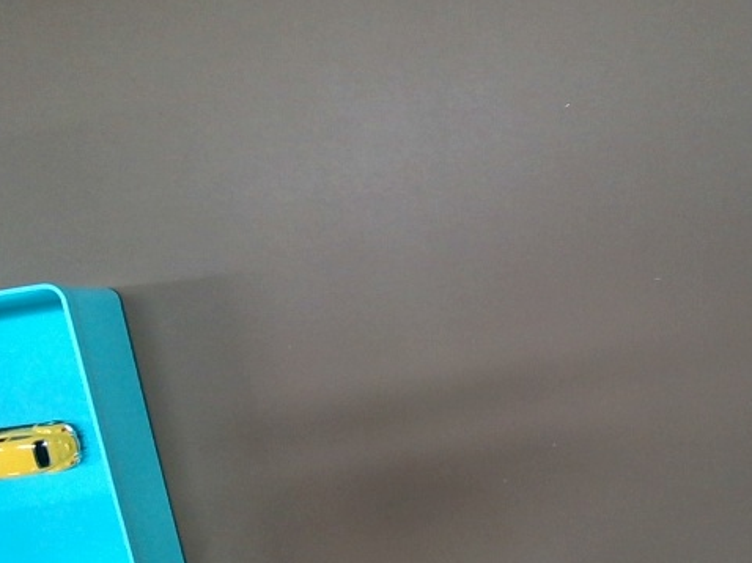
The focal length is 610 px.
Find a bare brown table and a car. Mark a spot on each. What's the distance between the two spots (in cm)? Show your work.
Bare brown table: pixel (540, 287), depth ~ 55.8 cm
Car: pixel (21, 455), depth ~ 54.7 cm
Offset in the image plane ~ 49.5 cm
Depth offset = 55.8 - 54.7 = 1.1 cm
Straight-line distance = sqrt(offset in the image plane**2 + depth offset**2) = sqrt(49.5**2 + 1.1**2) = 49.5 cm
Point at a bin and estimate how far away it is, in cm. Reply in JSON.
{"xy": [132, 445], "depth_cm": 53.7}
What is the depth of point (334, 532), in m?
0.603
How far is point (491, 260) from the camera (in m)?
0.553
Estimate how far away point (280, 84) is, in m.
0.524
